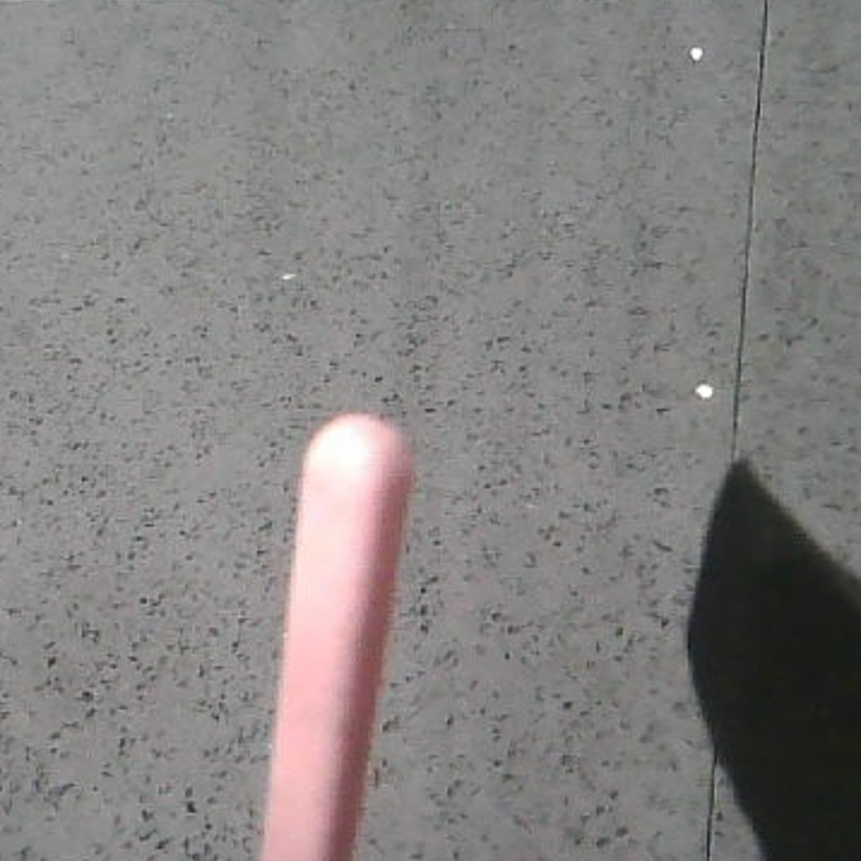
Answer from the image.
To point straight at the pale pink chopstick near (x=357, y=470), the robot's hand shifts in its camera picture up.
